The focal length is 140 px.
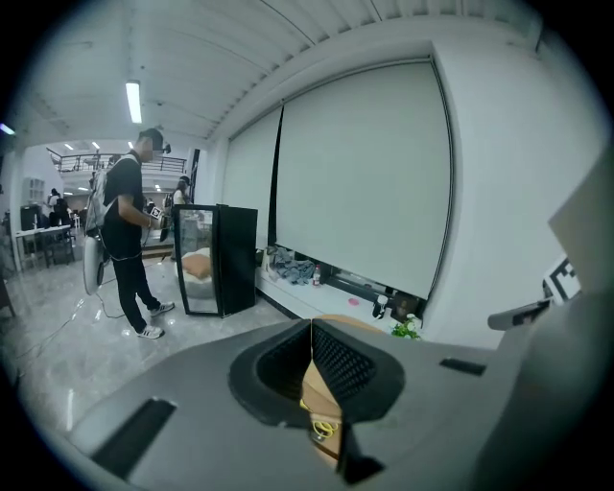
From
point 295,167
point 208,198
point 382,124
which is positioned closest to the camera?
point 382,124

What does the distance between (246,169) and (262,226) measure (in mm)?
1062

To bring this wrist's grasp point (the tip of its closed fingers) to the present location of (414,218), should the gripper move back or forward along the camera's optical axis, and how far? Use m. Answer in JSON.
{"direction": "forward", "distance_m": 0.673}

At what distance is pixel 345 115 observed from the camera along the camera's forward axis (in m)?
0.979

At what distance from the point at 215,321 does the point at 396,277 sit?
1583mm

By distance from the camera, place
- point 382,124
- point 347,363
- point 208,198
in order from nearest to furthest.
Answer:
point 347,363, point 382,124, point 208,198

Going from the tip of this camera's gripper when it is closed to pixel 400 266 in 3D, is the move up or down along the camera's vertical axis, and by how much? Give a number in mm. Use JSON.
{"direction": "down", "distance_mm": 76}

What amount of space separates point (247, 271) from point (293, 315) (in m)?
0.620

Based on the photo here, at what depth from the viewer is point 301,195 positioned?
1.396m

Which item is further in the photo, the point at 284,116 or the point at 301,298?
the point at 284,116

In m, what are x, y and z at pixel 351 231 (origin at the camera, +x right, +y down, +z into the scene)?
(0.337, -0.118, 1.088)

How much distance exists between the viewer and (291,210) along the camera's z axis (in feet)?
4.973

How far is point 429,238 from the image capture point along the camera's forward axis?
2.417 feet

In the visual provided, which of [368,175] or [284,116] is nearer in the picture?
[368,175]

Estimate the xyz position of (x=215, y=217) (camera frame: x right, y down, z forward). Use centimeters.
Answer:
(-74.8, -24.0, 104.2)

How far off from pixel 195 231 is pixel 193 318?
846 millimetres

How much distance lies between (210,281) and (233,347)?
57.42 inches

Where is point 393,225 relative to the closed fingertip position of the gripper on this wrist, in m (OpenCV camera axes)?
(0.563, -0.193, 0.766)

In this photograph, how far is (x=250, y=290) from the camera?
143.2 cm

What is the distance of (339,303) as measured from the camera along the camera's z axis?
109.2 centimetres

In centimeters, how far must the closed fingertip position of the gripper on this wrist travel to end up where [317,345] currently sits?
2.5

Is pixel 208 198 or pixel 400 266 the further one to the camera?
pixel 208 198

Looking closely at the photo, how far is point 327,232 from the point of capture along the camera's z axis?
4.052 ft

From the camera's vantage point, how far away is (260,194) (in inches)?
72.07

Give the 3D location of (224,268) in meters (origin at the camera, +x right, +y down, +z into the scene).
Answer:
(-0.741, 0.188, 1.166)

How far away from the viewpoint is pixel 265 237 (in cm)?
183.6

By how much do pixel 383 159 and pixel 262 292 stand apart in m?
1.781
